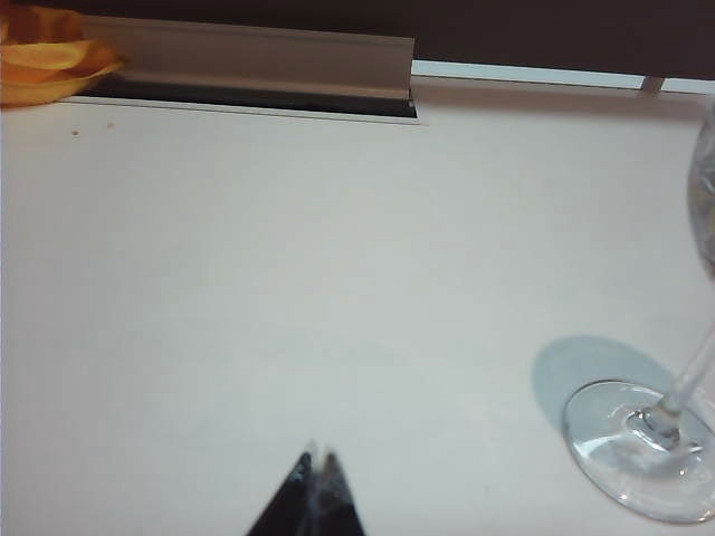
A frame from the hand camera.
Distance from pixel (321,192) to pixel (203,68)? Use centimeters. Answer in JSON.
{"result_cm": 28.7}

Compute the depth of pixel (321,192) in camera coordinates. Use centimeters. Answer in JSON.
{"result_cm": 39.3}

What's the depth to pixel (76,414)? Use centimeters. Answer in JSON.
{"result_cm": 22.5}

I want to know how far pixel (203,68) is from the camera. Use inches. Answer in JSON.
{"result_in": 22.6}

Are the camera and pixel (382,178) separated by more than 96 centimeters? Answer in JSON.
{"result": false}

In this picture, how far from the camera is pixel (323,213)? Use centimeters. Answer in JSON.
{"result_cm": 36.8}

